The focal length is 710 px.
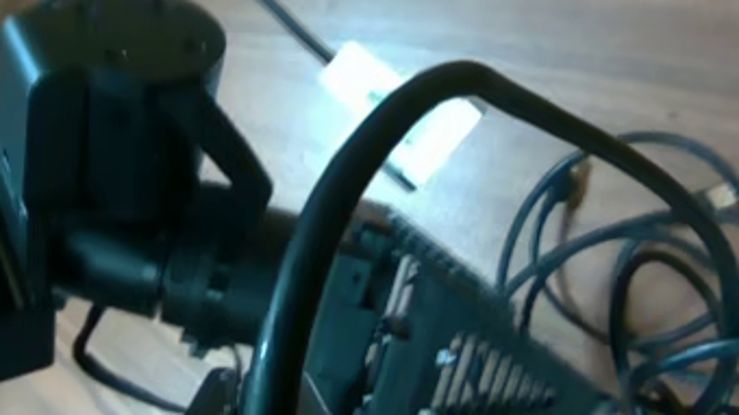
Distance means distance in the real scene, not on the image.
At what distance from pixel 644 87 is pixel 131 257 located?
34.6 cm

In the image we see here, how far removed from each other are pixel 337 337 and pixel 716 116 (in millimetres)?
310

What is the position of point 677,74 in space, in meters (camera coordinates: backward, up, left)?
(-0.454, 0.082, -0.185)

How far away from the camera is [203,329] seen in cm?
25.8

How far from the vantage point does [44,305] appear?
223mm

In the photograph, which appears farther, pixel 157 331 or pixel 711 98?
pixel 157 331

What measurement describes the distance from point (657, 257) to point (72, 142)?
35.0 centimetres

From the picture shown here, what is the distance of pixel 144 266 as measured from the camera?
0.809 ft

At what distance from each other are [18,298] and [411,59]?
0.389m

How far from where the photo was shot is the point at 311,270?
0.085m

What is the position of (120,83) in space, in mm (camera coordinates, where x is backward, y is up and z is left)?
(-195, 36, 72)

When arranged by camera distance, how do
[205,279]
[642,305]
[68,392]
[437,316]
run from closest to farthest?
[437,316] → [205,279] → [642,305] → [68,392]

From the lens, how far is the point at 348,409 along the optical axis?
23.4cm

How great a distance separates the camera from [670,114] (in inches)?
17.80

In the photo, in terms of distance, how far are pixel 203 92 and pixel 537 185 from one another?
313 mm

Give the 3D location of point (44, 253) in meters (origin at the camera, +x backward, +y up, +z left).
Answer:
(-0.220, -0.015, 0.106)

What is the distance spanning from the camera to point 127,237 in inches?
9.61

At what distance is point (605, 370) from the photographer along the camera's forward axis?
44.2 cm

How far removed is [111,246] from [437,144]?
12.3 centimetres

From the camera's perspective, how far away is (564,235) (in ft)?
1.537

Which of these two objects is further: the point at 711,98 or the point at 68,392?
the point at 68,392

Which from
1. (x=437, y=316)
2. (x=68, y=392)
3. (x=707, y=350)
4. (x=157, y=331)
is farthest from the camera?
(x=68, y=392)
